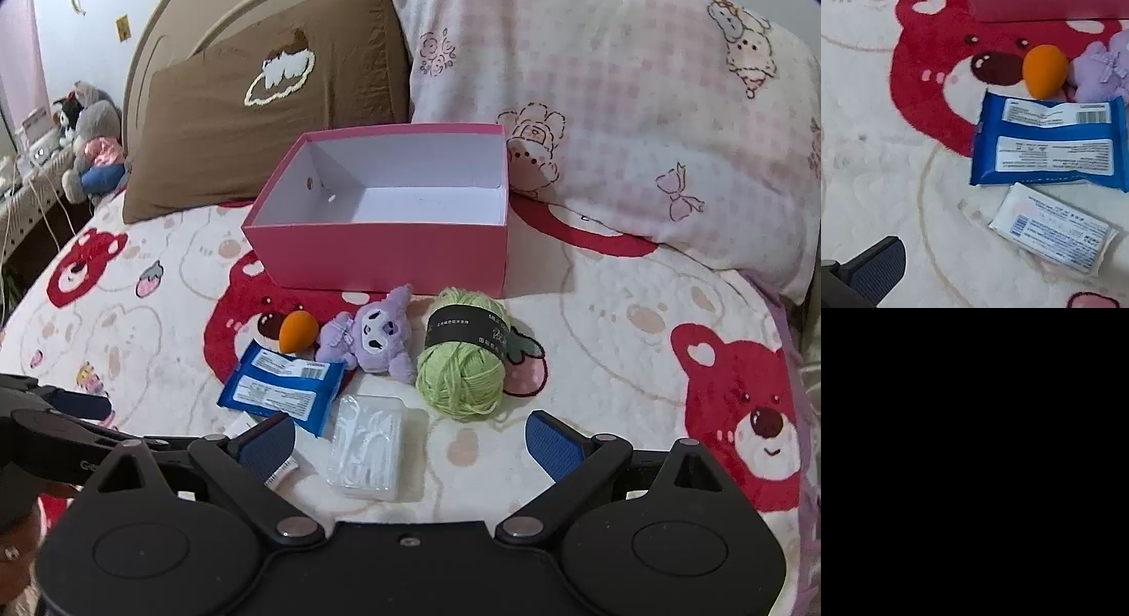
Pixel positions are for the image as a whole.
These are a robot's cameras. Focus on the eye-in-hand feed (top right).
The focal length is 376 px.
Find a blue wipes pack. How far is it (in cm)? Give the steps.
Pixel: (1052, 144)
Edges: (974, 138), (1128, 144)
Span in pixels = sqrt((1128 - 974)**2 + (144 - 138)**2) = 154 px
True span ~ 12.3 cm
Depth = focal length * true span / span in pixels = 376 * 12.3 / 154 = 30.0 cm
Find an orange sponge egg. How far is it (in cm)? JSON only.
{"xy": [1044, 68], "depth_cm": 31.0}
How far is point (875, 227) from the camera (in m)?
0.291
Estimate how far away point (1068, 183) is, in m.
0.302
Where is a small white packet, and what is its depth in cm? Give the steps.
Pixel: (1057, 232)
Edges: (1000, 205), (1104, 253)
Span in pixels = sqrt((1104 - 1000)**2 + (253 - 205)**2) = 115 px
True span ~ 8.5 cm
Depth = focal length * true span / span in pixels = 376 * 8.5 / 115 = 27.8 cm
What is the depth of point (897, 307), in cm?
25.9
